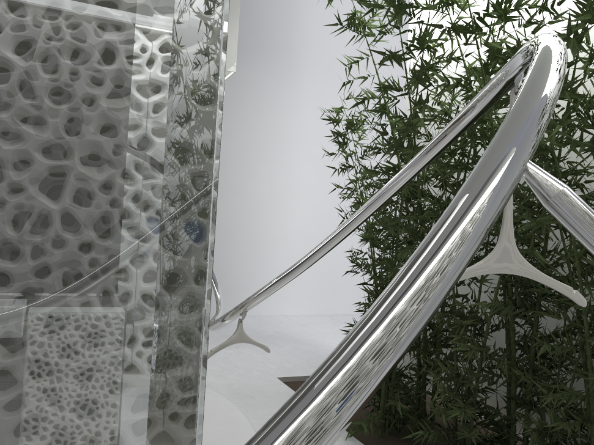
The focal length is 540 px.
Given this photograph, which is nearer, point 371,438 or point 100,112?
point 100,112

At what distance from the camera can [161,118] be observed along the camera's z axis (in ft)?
4.55

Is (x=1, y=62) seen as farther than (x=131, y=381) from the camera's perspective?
No

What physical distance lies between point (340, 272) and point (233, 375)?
443 centimetres

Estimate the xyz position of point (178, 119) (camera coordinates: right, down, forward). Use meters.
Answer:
(-0.31, -0.27, 1.40)

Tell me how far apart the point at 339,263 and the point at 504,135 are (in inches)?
345

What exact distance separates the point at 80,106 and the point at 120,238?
0.33m

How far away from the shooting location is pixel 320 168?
9.26 meters

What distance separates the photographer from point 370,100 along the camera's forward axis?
9634 mm

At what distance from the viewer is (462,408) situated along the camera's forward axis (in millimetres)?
3431

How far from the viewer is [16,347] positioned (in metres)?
1.26

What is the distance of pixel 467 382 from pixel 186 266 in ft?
8.52

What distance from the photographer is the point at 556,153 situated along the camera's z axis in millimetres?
3980

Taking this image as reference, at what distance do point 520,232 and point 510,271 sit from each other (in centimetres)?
182

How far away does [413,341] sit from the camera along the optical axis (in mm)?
572

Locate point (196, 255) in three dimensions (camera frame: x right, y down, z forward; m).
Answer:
(-0.26, 0.09, 1.43)

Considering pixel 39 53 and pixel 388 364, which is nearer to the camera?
pixel 388 364

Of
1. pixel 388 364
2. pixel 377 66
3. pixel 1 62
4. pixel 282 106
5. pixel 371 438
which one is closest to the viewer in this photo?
pixel 388 364

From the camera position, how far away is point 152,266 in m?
1.39

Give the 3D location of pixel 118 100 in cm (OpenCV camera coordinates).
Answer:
(-44, -30, 134)

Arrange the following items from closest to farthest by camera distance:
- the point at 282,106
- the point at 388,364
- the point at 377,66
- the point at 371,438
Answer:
the point at 388,364
the point at 371,438
the point at 282,106
the point at 377,66

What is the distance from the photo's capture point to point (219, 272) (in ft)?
28.2

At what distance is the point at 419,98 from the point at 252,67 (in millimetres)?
5667
